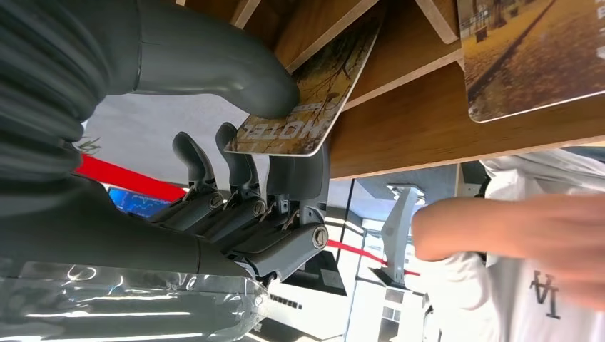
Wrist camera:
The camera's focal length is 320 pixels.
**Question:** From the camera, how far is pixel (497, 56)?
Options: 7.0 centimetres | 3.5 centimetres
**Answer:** 7.0 centimetres

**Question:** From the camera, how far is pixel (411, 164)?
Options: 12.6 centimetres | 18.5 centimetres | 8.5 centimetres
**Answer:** 12.6 centimetres

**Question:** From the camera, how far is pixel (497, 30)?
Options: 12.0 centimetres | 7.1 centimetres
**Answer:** 7.1 centimetres

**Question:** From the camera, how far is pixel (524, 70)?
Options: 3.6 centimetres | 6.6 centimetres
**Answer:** 6.6 centimetres

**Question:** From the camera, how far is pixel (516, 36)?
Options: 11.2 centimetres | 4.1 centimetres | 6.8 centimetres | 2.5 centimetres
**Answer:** 6.8 centimetres

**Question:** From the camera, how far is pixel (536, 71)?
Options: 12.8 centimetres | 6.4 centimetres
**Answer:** 6.4 centimetres

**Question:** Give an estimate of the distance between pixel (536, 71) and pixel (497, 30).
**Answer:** 1.3 centimetres.

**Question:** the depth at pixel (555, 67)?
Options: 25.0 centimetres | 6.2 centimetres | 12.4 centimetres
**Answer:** 6.2 centimetres

